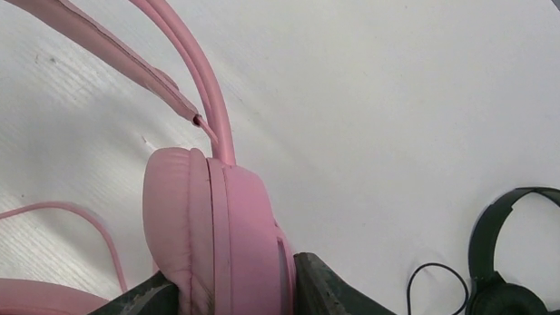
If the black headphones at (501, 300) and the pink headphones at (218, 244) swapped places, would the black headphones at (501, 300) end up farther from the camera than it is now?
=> no
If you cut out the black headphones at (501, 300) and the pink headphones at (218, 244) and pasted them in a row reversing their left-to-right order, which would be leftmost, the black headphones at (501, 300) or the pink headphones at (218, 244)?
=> the black headphones
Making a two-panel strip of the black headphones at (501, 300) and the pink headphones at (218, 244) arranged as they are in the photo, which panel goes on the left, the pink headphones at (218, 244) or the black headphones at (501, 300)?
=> the pink headphones
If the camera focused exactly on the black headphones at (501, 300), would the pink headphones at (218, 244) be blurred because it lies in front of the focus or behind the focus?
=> in front of the focus
